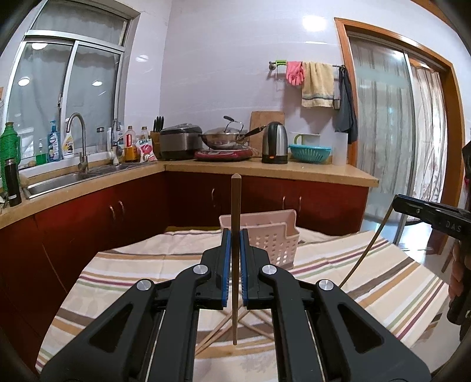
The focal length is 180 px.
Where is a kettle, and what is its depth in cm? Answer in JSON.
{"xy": [275, 138], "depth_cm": 91.4}
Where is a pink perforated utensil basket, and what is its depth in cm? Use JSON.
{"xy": [273, 232], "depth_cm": 37.5}
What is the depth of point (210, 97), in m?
1.405
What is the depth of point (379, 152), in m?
1.244
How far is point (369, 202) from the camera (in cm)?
137.8
